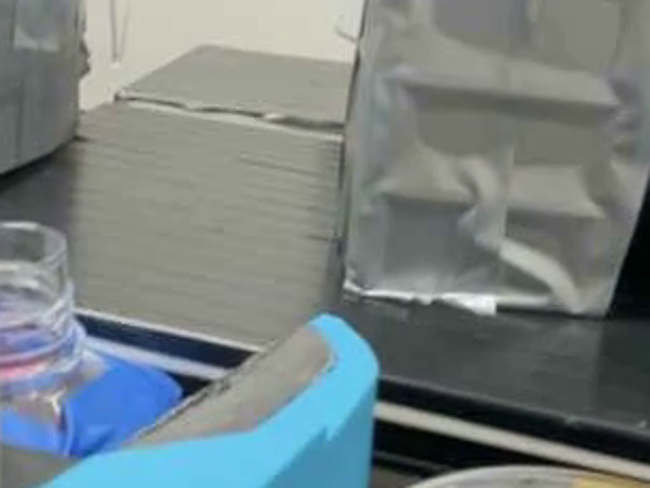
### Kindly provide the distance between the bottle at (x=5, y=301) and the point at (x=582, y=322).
18.1 centimetres

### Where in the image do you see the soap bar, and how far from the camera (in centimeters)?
not in this picture

